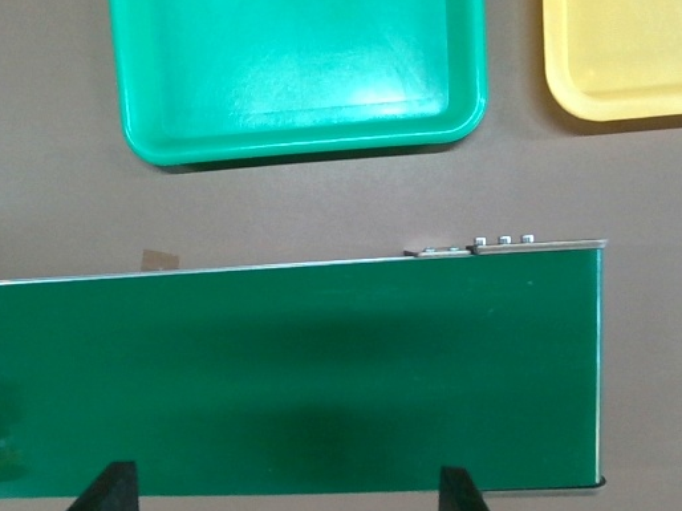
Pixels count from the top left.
the green tray at (242, 64) in-plane fingertip correction ... 0.05 m left, 0.20 m up
the yellow tray at (640, 43) left or right of hand ... right
estimated depth of the yellow tray at (640, 43) ... 0.35 m
the green tray at (242, 64) forward distance from tips along the approach axis ... 0.23 m
